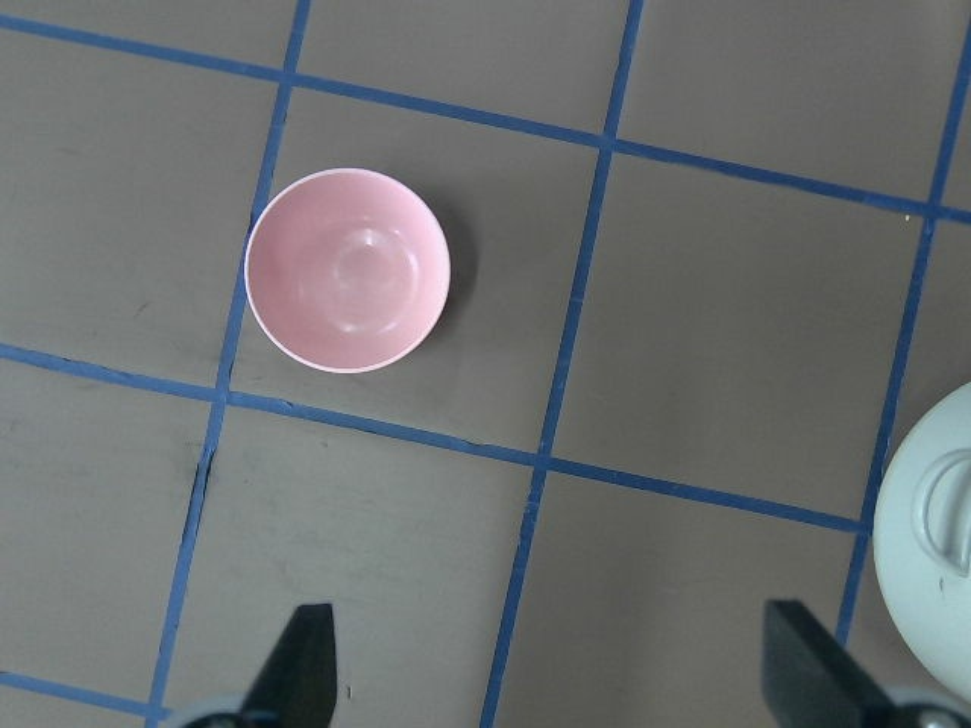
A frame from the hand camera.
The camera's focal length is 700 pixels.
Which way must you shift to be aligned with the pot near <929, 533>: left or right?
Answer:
Right.
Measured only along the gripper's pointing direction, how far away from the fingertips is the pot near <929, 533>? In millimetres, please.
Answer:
313 mm.
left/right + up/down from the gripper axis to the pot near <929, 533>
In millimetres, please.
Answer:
Right by 290 mm, down by 91 mm.
